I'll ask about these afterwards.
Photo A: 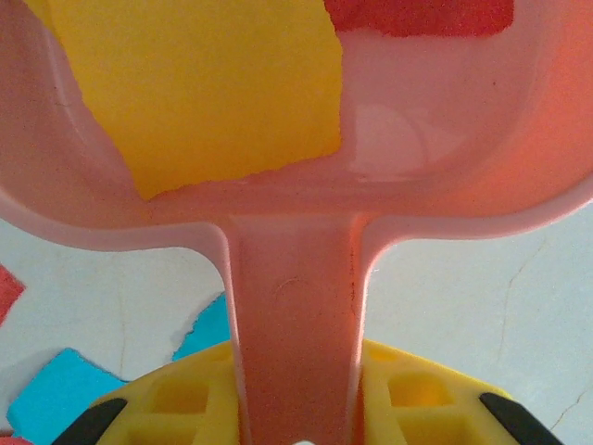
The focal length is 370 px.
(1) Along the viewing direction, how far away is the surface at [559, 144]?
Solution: Depth: 7.2 centimetres.
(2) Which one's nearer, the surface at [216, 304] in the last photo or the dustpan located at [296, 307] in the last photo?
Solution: Should be the dustpan located at [296, 307] in the last photo.
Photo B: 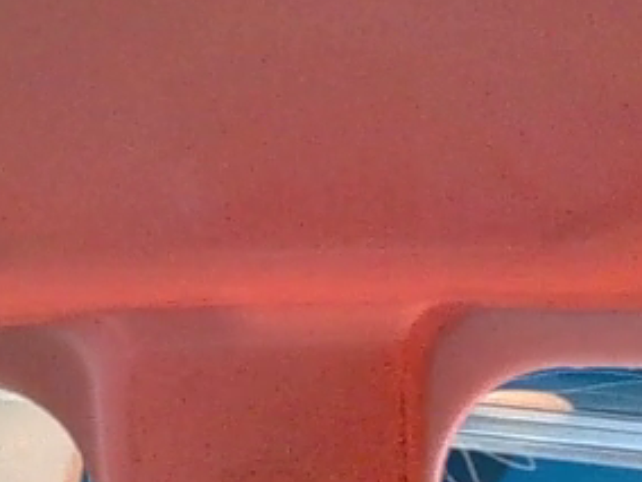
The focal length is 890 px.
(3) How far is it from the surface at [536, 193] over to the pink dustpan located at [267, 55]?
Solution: Roughly 3.0 centimetres in a straight line.
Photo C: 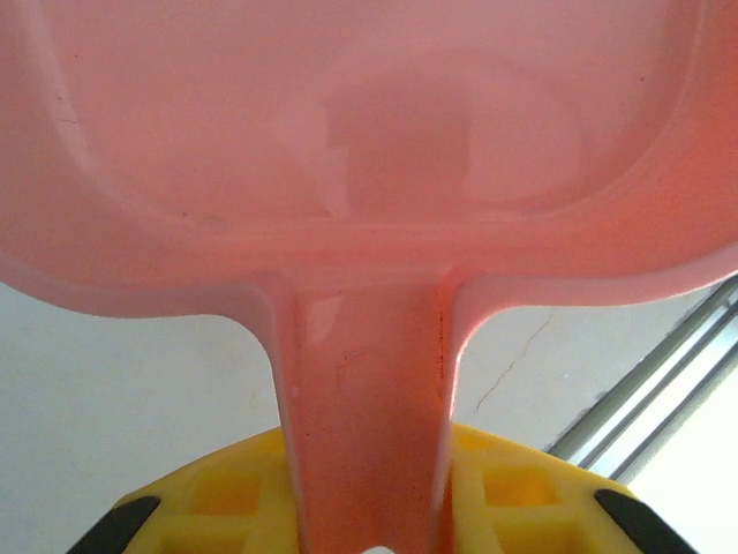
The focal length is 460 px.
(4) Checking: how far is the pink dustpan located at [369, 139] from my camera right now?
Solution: I'd say 8.8 centimetres.
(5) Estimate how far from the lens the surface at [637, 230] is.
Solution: Roughly 7.1 centimetres.
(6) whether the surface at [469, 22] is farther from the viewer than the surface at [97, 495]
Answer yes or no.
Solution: no
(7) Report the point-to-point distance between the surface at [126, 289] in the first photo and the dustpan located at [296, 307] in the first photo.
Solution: I'd say 8.6 centimetres.
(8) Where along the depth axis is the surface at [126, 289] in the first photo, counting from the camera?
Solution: The camera is 12.6 centimetres from the surface at [126, 289] in the first photo.
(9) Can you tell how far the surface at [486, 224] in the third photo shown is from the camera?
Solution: Maybe 8.4 centimetres.
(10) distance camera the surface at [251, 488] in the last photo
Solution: 7.3 centimetres.
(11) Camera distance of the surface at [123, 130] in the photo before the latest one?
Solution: Around 9.0 centimetres.
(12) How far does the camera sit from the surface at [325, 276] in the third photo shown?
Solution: I'd say 6.3 centimetres.
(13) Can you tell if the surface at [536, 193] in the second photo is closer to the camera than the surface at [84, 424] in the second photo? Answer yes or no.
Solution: no
